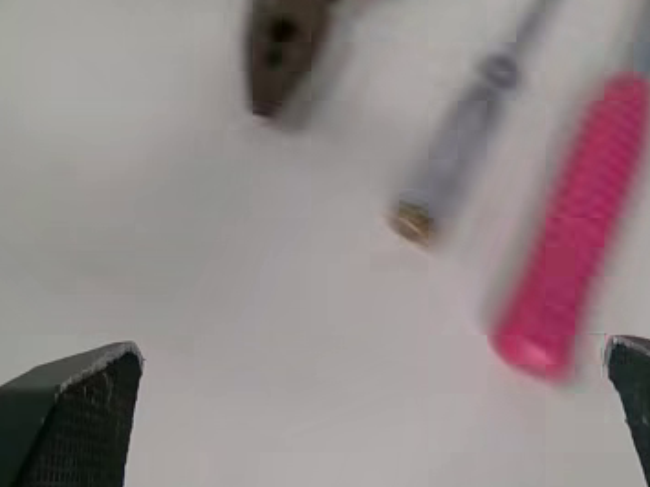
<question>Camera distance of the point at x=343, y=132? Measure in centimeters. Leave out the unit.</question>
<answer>23.4</answer>
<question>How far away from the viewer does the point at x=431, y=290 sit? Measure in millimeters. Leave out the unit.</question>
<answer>217</answer>
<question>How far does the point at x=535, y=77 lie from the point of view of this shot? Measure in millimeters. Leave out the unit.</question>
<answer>245</answer>
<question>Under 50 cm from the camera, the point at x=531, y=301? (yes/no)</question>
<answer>yes</answer>
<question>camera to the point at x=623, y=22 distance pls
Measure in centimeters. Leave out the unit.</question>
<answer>25.6</answer>
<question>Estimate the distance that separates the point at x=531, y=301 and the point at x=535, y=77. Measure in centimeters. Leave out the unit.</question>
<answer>8.2</answer>
